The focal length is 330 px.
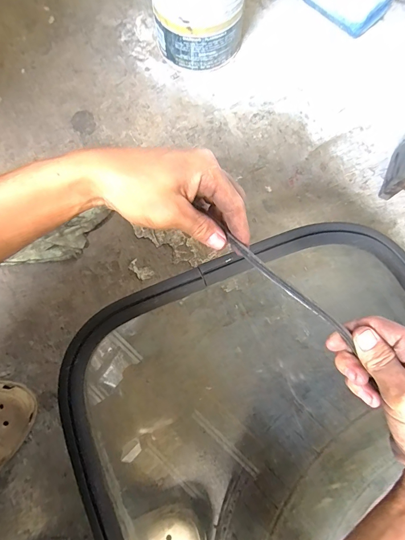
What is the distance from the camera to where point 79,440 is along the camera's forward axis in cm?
31.4

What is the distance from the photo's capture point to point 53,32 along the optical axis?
0.651m

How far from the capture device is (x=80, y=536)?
44.8cm

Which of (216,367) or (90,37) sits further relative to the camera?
(90,37)

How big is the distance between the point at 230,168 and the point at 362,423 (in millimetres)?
432

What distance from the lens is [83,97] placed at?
635mm

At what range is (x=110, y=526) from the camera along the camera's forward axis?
29.7cm

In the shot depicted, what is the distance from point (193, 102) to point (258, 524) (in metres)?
0.636

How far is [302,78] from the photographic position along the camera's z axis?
0.644 meters

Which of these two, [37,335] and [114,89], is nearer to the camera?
[37,335]

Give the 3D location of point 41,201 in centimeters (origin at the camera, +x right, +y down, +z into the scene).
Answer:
(-11.0, -4.7, 22.4)

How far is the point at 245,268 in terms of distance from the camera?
13.90 inches

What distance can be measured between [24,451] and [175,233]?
39.2 centimetres

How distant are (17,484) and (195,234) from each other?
18.53 inches

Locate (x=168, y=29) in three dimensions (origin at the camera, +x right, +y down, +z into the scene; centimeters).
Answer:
(-5.9, -41.4, 56.4)

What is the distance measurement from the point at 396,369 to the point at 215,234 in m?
0.150

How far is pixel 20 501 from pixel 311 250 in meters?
0.566

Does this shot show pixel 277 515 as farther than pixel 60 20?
No

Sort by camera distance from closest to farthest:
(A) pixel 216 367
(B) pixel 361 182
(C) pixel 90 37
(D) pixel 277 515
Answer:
(D) pixel 277 515
(A) pixel 216 367
(B) pixel 361 182
(C) pixel 90 37

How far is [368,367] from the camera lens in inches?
9.02

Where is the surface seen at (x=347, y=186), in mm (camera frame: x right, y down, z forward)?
(253, -146, 586)

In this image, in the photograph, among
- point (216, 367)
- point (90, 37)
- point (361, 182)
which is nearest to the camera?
point (216, 367)

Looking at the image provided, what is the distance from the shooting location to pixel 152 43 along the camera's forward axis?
65.2 centimetres
